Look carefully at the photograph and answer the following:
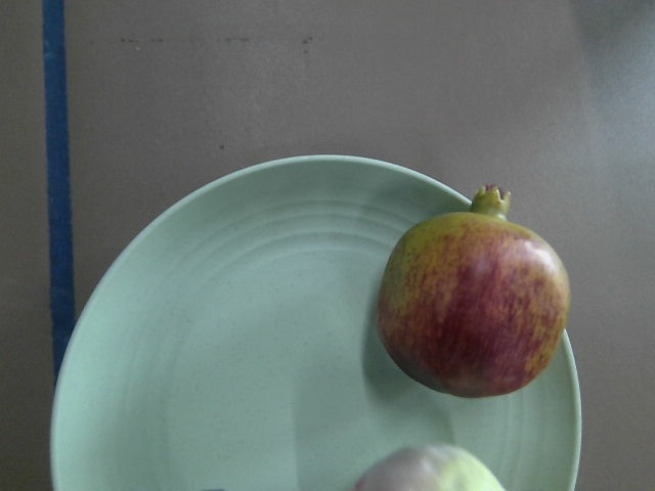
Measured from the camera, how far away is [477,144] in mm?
264

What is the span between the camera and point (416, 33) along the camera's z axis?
0.267 meters

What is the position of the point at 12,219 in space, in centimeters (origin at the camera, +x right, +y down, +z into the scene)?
(-14.5, -1.1, 21.6)

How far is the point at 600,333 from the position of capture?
0.261 metres

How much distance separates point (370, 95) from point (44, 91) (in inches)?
6.40

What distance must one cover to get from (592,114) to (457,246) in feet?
0.547

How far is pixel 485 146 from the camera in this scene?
0.867 feet

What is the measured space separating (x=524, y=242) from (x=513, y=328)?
33mm

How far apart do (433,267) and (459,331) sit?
26 millimetres

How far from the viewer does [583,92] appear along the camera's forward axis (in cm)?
28.1

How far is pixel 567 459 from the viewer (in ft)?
0.724

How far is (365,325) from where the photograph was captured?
0.234 meters

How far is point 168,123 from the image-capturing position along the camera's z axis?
235mm

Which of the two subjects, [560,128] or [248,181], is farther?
[560,128]

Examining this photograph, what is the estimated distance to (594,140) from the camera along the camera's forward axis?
0.278m

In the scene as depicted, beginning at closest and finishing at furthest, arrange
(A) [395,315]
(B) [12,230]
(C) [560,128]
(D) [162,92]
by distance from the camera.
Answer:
(A) [395,315]
(B) [12,230]
(D) [162,92]
(C) [560,128]

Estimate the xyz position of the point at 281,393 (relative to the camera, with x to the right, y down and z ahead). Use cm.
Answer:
(-2.2, 7.0, 22.2)

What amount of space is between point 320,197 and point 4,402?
0.547 ft

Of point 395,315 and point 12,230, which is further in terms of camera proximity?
point 12,230

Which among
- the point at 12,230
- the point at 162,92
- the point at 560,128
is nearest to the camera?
the point at 12,230

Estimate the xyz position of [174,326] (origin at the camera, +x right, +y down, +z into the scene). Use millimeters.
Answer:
(-69, 37, 212)

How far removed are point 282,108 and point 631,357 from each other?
235 millimetres

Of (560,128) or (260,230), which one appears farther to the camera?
(560,128)
